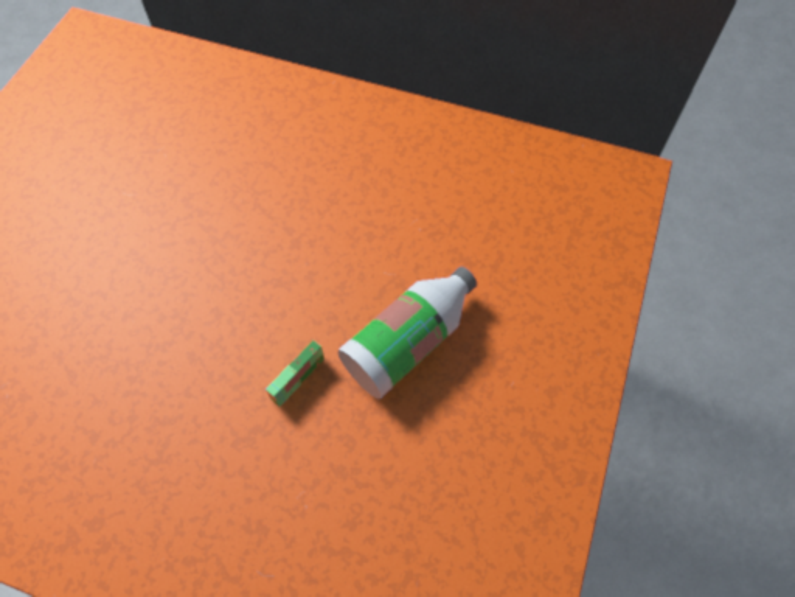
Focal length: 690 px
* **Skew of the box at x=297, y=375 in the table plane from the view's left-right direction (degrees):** 51
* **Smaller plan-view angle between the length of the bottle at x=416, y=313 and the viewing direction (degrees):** 47
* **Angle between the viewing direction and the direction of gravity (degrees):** 28
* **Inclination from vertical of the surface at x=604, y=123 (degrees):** 0
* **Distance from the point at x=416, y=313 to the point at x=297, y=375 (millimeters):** 144
